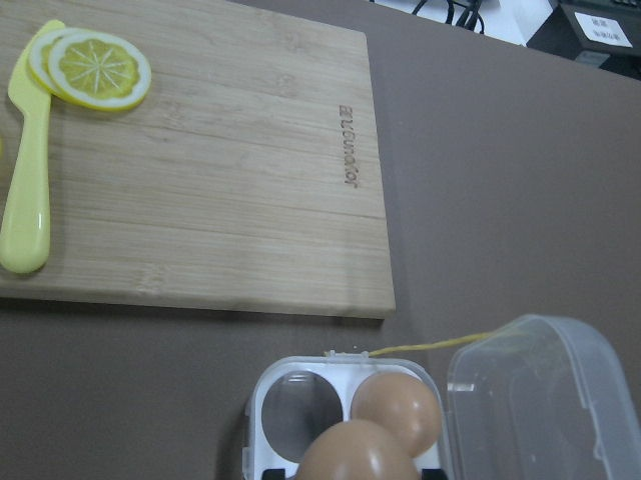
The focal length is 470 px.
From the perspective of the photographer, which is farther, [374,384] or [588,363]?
[374,384]

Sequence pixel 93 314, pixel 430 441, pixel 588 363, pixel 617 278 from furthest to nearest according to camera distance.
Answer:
pixel 617 278
pixel 93 314
pixel 430 441
pixel 588 363

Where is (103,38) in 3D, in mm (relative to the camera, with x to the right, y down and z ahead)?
(-139, -131, 296)

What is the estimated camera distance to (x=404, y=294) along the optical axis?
1.021 ft

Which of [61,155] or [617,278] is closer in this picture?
[61,155]

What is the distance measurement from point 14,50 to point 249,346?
0.232 meters

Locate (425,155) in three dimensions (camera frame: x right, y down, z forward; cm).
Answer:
(8.4, -7.0, 37.4)

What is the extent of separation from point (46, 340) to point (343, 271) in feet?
0.539

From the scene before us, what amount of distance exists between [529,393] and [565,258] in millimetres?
183

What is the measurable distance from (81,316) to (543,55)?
0.495m

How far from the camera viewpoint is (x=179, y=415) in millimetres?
240

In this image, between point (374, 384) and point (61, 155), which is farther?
point (61, 155)

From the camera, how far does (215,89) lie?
1.043 ft

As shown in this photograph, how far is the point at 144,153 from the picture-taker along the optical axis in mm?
281

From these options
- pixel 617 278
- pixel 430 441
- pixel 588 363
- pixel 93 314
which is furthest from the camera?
pixel 617 278

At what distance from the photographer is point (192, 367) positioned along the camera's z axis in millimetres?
252

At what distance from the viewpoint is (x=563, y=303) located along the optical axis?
1.147 ft

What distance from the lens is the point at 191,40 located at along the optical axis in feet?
1.085

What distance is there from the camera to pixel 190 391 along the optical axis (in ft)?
0.807

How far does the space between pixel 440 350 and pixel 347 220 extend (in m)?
0.104

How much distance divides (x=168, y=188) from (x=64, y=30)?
4.89 inches

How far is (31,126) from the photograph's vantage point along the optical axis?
26.0 cm

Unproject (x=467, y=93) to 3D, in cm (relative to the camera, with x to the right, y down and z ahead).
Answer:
(13.3, -13.6, 42.4)
